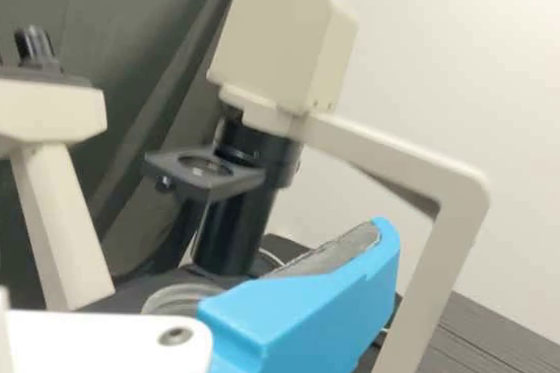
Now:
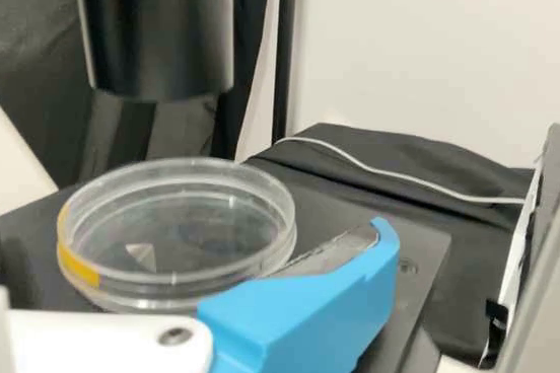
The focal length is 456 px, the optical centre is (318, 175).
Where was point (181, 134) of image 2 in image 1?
[146, 216]
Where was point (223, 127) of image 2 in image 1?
[185, 217]
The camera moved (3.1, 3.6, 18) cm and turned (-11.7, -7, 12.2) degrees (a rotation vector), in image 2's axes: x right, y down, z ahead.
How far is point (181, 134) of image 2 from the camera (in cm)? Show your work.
Match in image 1: (146, 216)
Lens distortion: small
With the camera's turn undone = (146, 216) rotated by (11.7, 7, -12.2) degrees = (210, 152)
Shift in x = 210 − 181 = 29 px
Pixels from centre = 210 − 318 = -108 px
Depth = (focal length × move right − pixels from centre × move ahead) ÷ shift = (456 × 3.1 − (-108) × 18) ÷ 29 = (1413.6 − (-1944)) ÷ 29 = 3357.6 ÷ 29 = 115.8 cm
